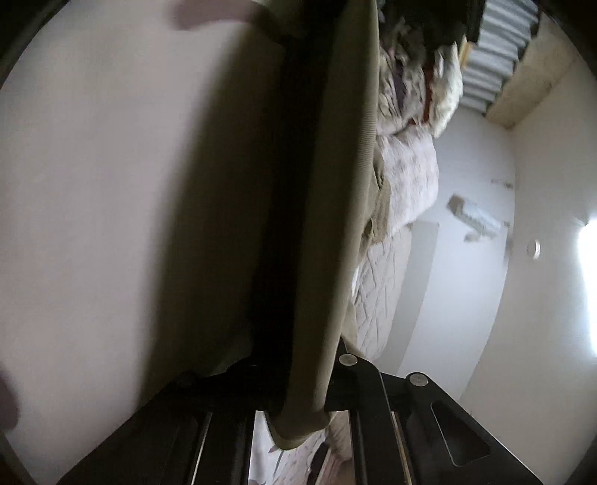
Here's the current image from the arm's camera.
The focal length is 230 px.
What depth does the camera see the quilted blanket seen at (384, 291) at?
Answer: around 0.879 m
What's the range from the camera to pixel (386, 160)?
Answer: around 0.663 m
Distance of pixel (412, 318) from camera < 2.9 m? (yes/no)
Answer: yes
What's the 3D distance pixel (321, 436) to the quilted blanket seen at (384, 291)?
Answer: around 0.842 m
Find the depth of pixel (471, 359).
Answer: around 1.090 m
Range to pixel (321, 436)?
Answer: around 0.912 m
